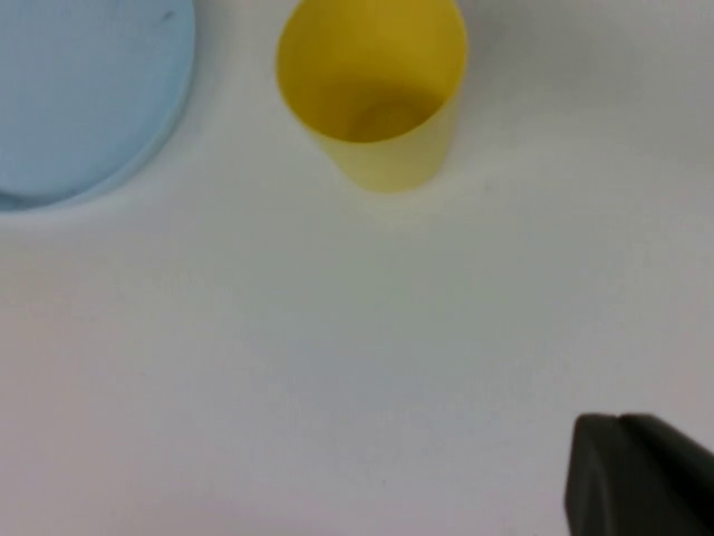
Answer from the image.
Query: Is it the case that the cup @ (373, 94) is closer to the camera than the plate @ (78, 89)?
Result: Yes.
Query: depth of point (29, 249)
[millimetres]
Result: Around 388 mm.
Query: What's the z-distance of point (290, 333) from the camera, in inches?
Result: Around 14 in.
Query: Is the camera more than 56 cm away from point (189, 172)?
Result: No.
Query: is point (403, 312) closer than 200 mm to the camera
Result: No.
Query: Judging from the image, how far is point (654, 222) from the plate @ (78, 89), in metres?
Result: Around 0.33 m.
